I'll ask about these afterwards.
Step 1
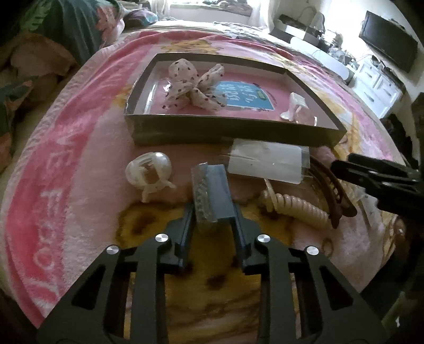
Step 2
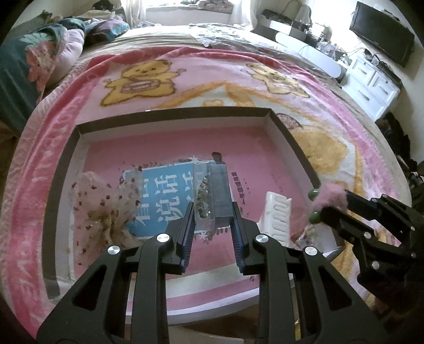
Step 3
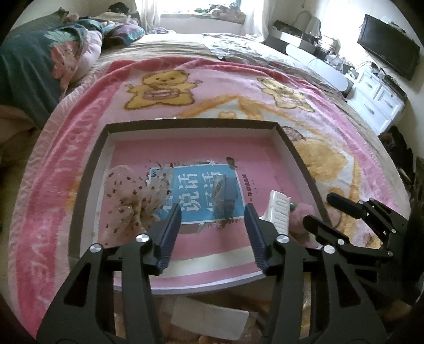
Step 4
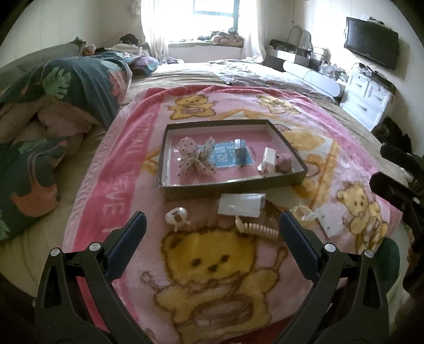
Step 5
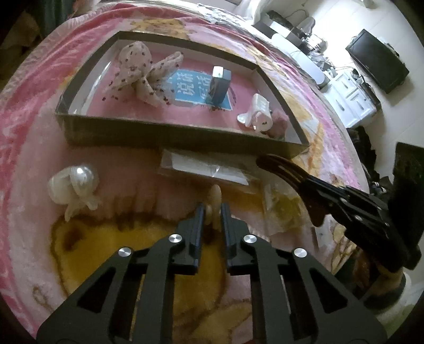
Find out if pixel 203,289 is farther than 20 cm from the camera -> no
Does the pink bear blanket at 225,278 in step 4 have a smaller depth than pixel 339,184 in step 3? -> yes
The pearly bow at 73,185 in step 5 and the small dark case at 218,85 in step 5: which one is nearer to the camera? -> the pearly bow
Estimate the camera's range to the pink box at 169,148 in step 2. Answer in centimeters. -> about 20.7 cm
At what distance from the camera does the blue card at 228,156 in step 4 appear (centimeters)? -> about 38.1 cm
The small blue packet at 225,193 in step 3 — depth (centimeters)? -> about 16.5 cm
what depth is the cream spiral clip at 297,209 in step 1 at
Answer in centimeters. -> about 12.3 cm
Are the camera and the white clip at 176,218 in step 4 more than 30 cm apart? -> no
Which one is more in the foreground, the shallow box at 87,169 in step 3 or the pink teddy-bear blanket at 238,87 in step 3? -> the shallow box
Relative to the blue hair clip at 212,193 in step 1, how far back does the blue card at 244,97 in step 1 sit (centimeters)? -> about 13.5 cm
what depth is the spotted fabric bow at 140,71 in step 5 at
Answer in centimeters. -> about 14.9 cm
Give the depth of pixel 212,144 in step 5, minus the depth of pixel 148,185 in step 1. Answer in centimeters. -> 4.3 cm
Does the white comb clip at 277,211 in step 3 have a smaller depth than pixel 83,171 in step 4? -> yes
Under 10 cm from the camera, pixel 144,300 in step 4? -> no
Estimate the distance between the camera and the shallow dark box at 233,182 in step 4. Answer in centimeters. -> about 27.9 cm
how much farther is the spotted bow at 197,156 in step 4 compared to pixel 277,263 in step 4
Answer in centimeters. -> about 14.7 cm
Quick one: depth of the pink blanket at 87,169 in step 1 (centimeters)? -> about 13.4 cm
